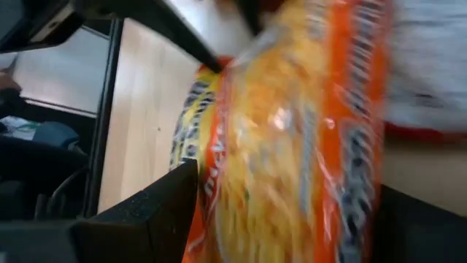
### Determine the left-right offset of the orange Maruchan noodle packet from the fingertips. In m, please.
0.008 m right

